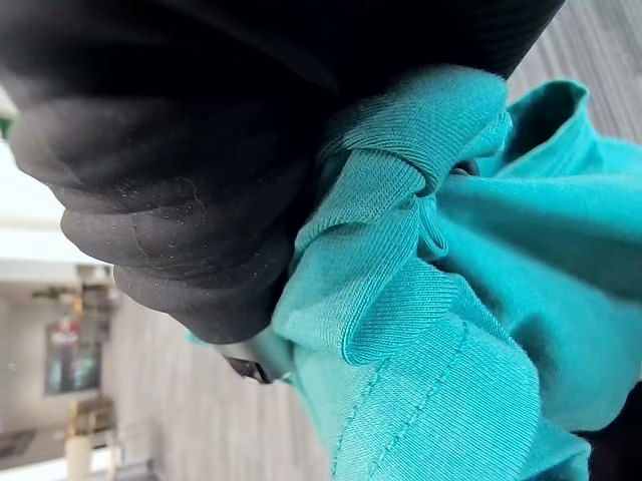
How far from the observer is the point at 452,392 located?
6.0cm

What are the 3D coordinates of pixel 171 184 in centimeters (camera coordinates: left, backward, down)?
(2.9, -6.3, -1.4)

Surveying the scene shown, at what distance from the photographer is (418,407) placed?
0.199ft

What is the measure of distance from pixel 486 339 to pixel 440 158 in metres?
0.038

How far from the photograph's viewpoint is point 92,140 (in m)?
0.062

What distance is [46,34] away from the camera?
5.0 cm

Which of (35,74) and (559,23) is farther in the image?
(559,23)

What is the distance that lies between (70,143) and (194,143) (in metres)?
0.026

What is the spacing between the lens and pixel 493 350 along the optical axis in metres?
0.063

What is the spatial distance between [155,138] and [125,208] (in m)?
0.019

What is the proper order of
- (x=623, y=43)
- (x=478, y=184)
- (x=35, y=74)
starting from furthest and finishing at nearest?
1. (x=623, y=43)
2. (x=478, y=184)
3. (x=35, y=74)

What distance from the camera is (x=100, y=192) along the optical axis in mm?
69

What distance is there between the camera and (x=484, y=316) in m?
0.065

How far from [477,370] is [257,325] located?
49 millimetres

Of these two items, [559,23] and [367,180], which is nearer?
[367,180]

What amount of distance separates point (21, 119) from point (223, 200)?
0.154ft

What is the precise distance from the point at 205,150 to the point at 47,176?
1.59 inches

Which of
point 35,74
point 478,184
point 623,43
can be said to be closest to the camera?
point 35,74

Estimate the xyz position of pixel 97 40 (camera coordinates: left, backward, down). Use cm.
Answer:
(3.5, -4.9, -3.5)

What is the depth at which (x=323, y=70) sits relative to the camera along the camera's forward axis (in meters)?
0.065

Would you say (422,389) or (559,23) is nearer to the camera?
(422,389)

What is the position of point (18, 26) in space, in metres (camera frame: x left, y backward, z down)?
(0.050, -0.050, -0.039)

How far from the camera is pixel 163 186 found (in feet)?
0.208
